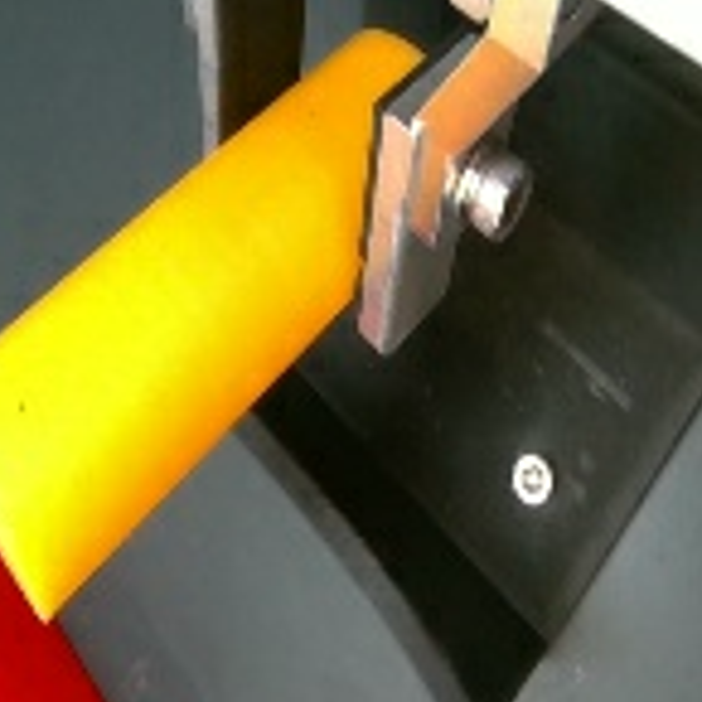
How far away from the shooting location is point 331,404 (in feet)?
0.761

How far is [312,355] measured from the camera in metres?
0.235

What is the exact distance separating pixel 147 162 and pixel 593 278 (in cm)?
15.9

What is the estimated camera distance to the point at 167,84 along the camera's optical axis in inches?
10.73

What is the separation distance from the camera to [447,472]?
0.217 metres

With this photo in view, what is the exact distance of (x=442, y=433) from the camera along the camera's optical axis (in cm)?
21.8

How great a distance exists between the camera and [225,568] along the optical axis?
25.3 centimetres

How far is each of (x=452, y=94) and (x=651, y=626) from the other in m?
0.130

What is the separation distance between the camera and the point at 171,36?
27.3 cm

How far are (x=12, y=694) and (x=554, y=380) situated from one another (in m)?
0.190

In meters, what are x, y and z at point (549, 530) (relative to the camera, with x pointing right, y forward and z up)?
(0.052, 0.205, -0.036)

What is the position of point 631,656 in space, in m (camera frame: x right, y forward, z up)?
(0.072, 0.202, -0.059)

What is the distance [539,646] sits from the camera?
0.199 meters

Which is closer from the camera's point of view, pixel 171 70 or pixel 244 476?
pixel 244 476

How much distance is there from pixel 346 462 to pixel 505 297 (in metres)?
0.055

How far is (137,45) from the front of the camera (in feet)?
0.916

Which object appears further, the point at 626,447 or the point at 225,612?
the point at 225,612

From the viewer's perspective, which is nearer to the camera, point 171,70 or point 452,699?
point 452,699

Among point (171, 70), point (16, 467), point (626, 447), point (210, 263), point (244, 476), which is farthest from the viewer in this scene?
point (171, 70)

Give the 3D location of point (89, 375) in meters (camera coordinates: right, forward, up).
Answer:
(-0.043, 0.120, -0.003)

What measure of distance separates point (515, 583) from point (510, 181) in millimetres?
108

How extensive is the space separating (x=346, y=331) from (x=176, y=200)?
96mm

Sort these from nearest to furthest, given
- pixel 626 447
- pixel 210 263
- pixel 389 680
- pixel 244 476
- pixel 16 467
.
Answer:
pixel 16 467 → pixel 210 263 → pixel 626 447 → pixel 389 680 → pixel 244 476
